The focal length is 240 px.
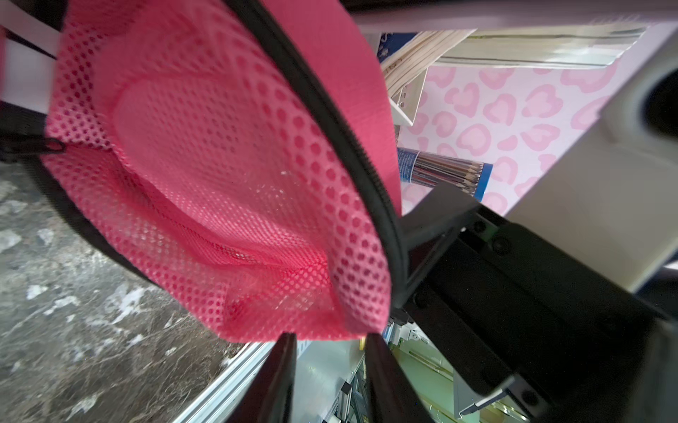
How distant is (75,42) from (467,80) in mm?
662

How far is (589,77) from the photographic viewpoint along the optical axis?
451 millimetres

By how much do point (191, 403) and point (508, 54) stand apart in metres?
0.47

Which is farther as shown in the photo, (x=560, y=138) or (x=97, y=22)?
(x=560, y=138)

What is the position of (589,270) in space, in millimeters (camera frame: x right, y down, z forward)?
(95, 21, 87)

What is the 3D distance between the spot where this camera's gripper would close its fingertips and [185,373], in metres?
0.22

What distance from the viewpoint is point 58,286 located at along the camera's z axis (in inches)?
5.50

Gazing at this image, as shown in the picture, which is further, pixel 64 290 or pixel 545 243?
pixel 64 290

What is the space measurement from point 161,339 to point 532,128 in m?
0.72

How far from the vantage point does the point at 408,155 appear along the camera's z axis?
0.49 meters

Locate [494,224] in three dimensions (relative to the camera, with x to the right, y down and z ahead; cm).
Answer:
(7.4, 0.5, 10.8)

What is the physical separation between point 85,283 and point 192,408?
187mm

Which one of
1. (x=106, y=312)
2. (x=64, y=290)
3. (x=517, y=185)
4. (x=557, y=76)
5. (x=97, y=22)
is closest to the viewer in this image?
(x=97, y=22)

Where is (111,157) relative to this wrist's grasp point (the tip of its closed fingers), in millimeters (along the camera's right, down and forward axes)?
(-111, -76, 25)

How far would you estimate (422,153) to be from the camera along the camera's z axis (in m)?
0.48

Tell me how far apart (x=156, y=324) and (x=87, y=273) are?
7.0cm

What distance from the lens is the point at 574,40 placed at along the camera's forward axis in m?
0.20

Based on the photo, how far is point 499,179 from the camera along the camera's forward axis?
0.58m

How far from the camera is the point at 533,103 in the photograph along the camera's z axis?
1.655ft

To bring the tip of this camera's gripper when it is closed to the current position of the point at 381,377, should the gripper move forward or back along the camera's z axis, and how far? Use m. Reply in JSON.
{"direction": "back", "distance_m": 0.026}

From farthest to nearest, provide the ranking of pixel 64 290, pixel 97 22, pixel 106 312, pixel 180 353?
pixel 180 353, pixel 106 312, pixel 64 290, pixel 97 22

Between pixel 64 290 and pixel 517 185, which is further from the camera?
pixel 517 185

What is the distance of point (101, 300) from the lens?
15.9 cm

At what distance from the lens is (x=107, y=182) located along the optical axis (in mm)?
116

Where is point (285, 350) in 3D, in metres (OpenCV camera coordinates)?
(-0.016, 0.045, 0.081)

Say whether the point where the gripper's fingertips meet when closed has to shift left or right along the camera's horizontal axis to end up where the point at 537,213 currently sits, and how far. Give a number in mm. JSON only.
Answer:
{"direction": "right", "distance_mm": 92}

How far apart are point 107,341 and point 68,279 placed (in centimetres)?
5.6
